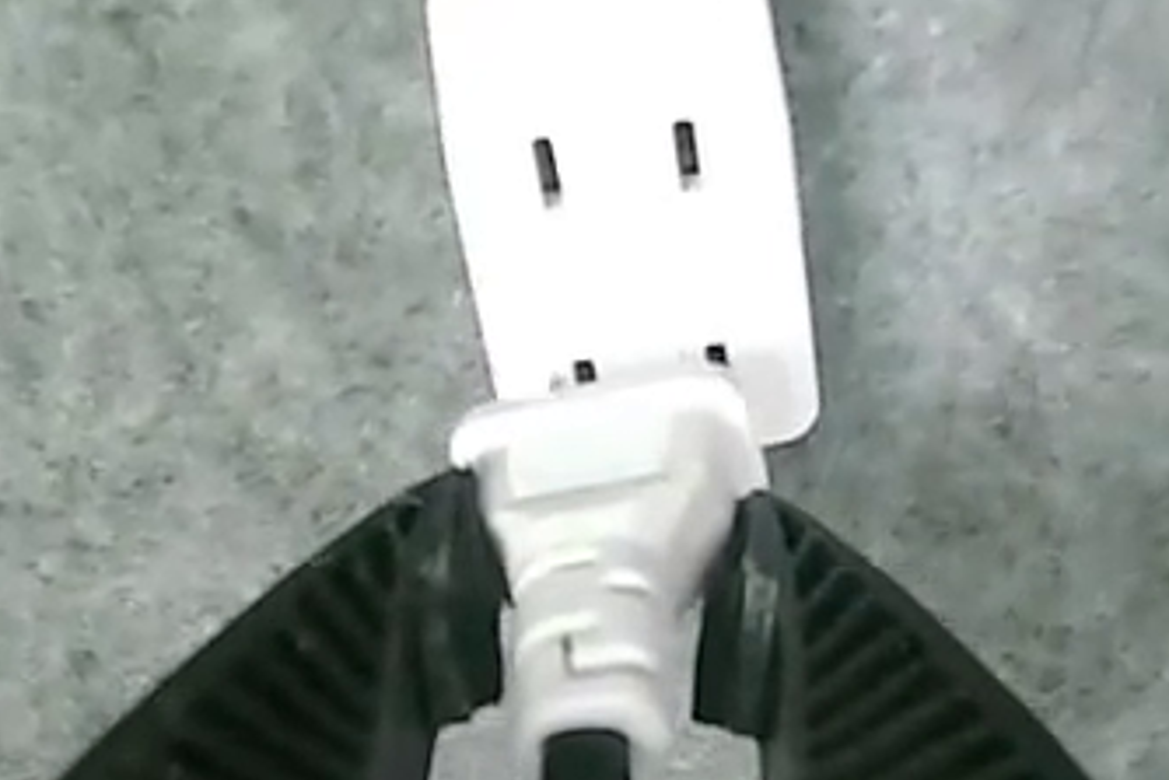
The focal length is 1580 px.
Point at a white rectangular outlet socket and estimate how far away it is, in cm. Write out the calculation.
Pixel: (603, 43)
Edges: (450, 168), (789, 119)
Size in the image = sqrt((789 - 450)^2 + (168 - 119)^2) = 343 px
True size ≈ 3.2 cm
Depth = focal length * true size / size in the image = 1580 * 3.2 / 343 = 14.7 cm
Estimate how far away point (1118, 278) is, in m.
0.18
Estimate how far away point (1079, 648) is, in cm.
20.1
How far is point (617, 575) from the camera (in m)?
0.12
